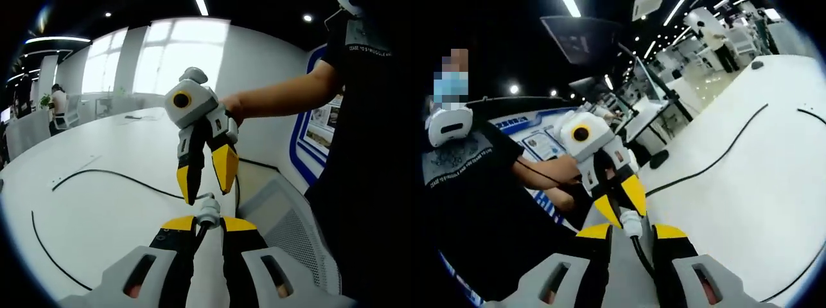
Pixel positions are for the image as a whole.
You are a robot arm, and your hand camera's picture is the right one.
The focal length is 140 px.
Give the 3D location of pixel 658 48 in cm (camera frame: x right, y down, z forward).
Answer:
(133.6, -465.1, 413.3)

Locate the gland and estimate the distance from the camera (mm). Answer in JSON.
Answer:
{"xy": [631, 224], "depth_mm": 108}

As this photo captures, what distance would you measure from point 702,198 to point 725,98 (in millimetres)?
502

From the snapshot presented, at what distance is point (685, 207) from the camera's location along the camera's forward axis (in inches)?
11.86

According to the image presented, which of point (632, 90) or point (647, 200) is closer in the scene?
point (647, 200)

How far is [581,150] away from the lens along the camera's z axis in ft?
0.590

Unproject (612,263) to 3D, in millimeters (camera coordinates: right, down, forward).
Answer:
(-32, 235, 241)

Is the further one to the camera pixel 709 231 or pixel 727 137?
pixel 727 137

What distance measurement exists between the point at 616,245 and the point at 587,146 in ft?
0.830

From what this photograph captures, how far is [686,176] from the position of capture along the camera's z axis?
37.5cm

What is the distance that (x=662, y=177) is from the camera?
0.467 meters

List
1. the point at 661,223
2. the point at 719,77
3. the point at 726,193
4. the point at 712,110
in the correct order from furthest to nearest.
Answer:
the point at 719,77 → the point at 712,110 → the point at 661,223 → the point at 726,193

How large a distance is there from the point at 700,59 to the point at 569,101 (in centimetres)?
418.7

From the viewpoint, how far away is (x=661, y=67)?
439.0cm

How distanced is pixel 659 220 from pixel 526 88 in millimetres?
2843

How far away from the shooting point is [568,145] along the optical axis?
0.170 metres

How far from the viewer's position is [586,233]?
83 millimetres

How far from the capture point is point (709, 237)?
0.644 feet
